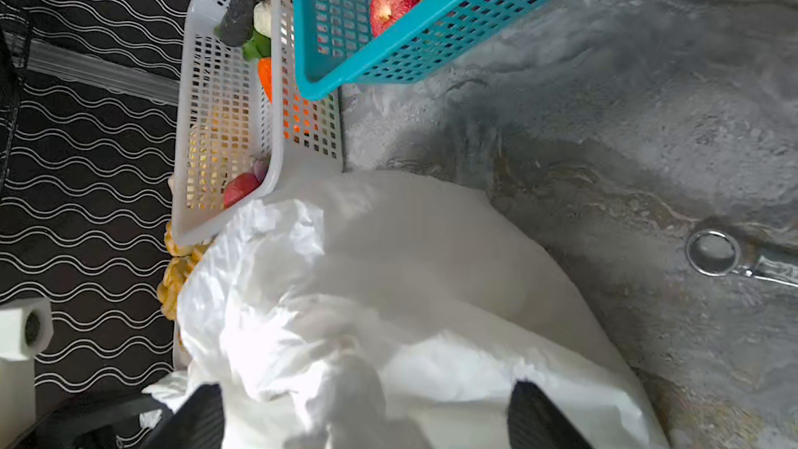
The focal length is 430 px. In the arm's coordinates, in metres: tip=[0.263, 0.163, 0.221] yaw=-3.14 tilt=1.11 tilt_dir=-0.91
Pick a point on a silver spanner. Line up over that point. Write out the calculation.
Silver spanner: pixel (723, 254)
Going straight down, the gripper lands at: (673, 351)
Error right in the image ~ 0.030 m
Error up in the image ~ 0.043 m
Image right, in the arm's axes = (cos(yaw), sin(yaw)) = (cos(-3.14), sin(-3.14)) = (-1.000, -0.002)
Image up, in the arm's axes = (-sin(yaw), cos(yaw)) = (0.002, -1.000)
Move = error right * image right + error up * image up = 0.030 * (-1.000, -0.002) + 0.043 * (0.002, -1.000) = (-0.030, -0.043) m
Target = tip + move = (0.263, 0.163) + (-0.030, -0.043) = (0.233, 0.120) m
Distance to move = sqrt((-0.030)**2 + (-0.043)**2) = 0.052 m
Lined up already (within 0.02 m)? 0.052 >= 0.02, so no
